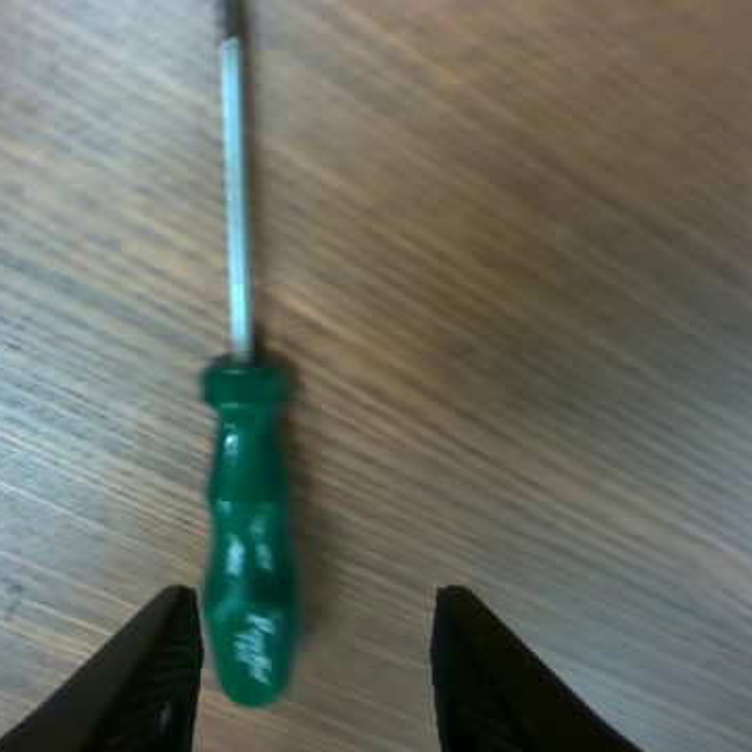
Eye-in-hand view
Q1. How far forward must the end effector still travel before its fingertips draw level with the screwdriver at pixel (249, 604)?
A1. 1.0 inches

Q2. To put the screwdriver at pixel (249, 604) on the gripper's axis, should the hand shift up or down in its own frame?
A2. down

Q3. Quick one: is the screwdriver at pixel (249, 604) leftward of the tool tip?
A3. yes

